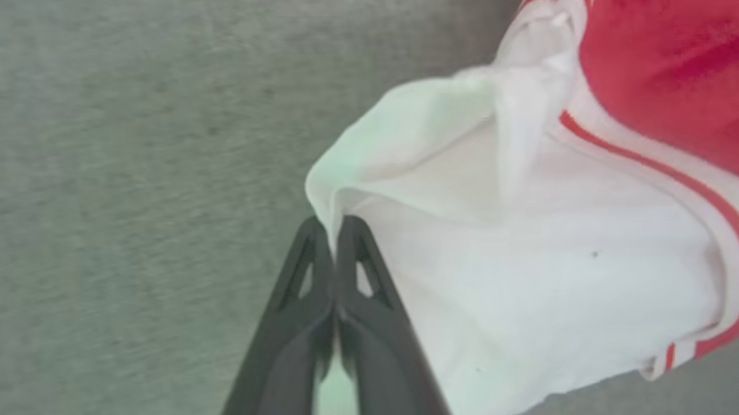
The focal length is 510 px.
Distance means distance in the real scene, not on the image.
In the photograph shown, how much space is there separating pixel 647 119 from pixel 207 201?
0.423ft

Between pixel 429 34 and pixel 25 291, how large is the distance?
0.135 meters

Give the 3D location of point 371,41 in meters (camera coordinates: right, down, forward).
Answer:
(0.001, -0.046, 0.136)

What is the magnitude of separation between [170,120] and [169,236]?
0.033 m

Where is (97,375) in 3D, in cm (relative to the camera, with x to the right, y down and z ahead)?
(-8.0, 4.9, 14.8)

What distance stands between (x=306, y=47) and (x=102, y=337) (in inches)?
4.00

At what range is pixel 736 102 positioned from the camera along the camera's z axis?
0.152 metres

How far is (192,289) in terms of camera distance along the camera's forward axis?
0.145 m

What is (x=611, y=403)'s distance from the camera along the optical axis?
0.195 m

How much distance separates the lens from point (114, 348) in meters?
0.147

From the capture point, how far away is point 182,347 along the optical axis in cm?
15.0

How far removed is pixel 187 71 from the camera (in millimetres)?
131

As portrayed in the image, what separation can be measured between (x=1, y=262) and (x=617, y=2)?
0.187 meters

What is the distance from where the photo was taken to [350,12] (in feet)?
0.437

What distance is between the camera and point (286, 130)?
0.451ft

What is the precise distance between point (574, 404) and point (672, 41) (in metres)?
0.129

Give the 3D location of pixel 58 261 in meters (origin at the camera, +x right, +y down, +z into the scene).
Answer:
(-0.087, 0.015, 0.138)

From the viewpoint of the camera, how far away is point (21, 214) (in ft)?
0.438
